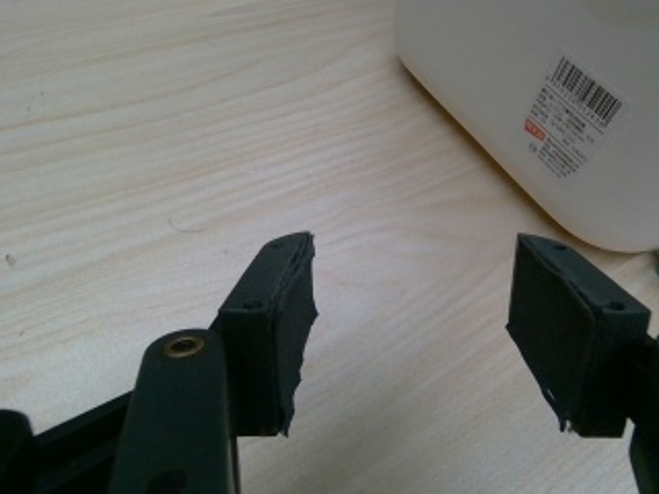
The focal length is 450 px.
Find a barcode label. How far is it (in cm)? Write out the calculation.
Pixel: (594, 97)
Endpoints: (556, 66), (614, 114)
Size in pixels = √((614 − 556)² + (114 − 66)²) = 75 px
Physical size ≈ 2.4 cm
Distance from the camera = focal length × physical size ÷ size in pixels = 450 × 2.4 ÷ 75 = 14.4 cm
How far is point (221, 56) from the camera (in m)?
0.223
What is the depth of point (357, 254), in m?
0.166
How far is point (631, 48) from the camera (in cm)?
11.9
